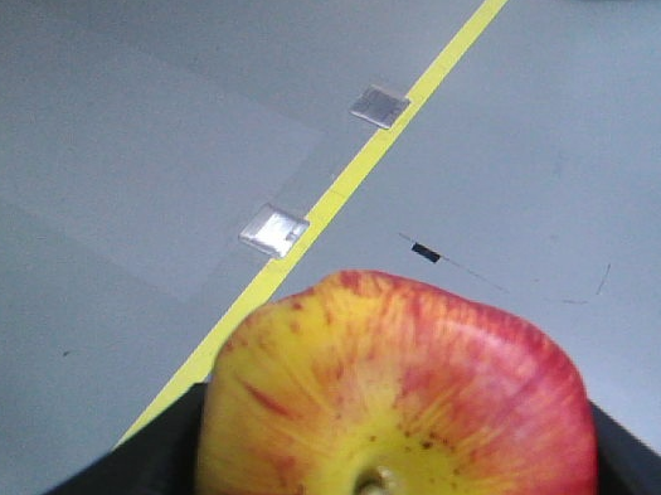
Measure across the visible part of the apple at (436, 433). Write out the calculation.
True size ≈ 6.1 cm
Endpoints: (200, 433), (593, 433)
Apparent size = 593 - 200 = 393 px
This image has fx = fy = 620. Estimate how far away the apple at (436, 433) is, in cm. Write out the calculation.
Distance from the camera = focal length * true size / apparent size = 620 * 6.1 / 393 = 9.6 cm
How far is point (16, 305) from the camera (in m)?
1.28
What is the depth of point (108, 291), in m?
1.29
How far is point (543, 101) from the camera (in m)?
1.58
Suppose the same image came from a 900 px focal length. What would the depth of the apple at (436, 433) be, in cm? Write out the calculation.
Distance from the camera = focal length * true size / apparent size = 900 * 6.1 / 393 = 14.0 cm
